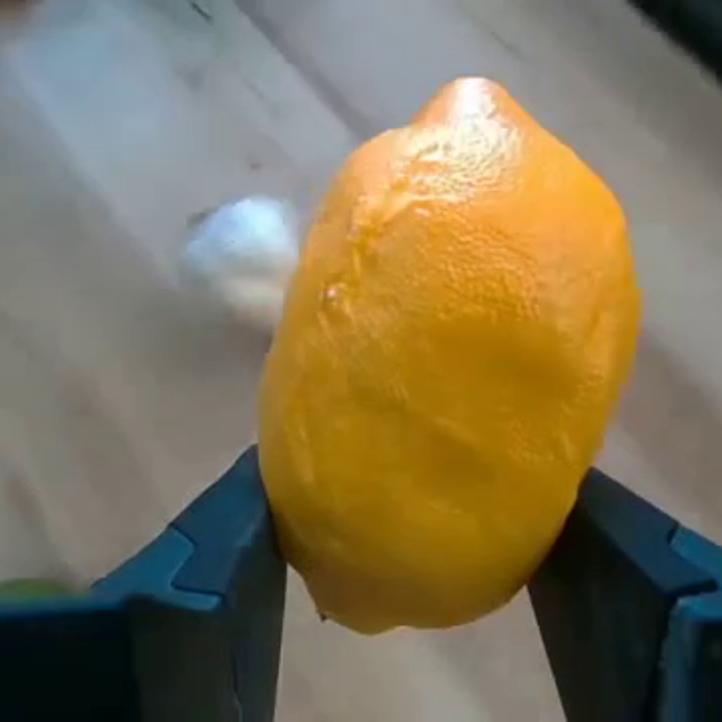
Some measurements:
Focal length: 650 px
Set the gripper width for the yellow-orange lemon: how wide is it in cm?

4 cm

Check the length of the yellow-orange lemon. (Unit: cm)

7 cm

